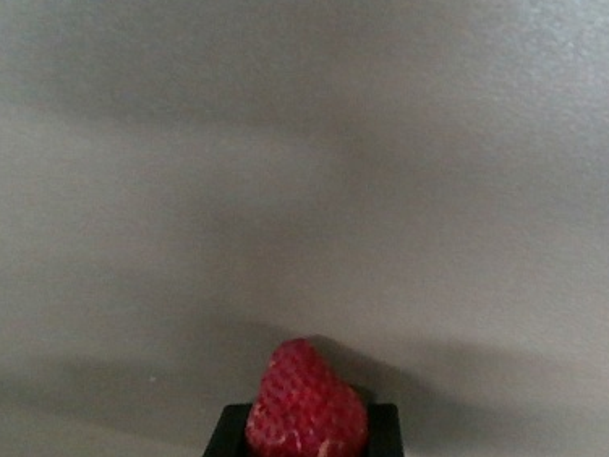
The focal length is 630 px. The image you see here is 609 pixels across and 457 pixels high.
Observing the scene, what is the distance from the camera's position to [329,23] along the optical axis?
0.128m

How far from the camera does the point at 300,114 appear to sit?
0.135 m

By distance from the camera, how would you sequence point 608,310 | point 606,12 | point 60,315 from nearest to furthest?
point 606,12 < point 608,310 < point 60,315

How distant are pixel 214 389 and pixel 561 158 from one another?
10.0 centimetres

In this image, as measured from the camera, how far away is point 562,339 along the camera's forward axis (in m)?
0.144

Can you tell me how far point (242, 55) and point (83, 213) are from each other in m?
0.053

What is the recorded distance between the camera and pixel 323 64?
131 mm

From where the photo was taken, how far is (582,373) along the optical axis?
0.146 meters

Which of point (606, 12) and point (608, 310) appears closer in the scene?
point (606, 12)

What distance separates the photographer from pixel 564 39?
0.401 ft

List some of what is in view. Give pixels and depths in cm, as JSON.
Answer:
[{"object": "table", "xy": [476, 65], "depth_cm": 12.6}]

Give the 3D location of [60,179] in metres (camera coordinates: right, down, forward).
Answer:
(-0.056, -0.011, 0.148)

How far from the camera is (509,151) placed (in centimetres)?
13.1

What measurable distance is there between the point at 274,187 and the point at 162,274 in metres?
0.035

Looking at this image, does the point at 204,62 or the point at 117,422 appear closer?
the point at 204,62

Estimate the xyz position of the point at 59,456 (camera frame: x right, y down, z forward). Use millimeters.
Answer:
(-66, 61, 175)

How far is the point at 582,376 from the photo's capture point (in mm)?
146

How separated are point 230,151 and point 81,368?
71mm
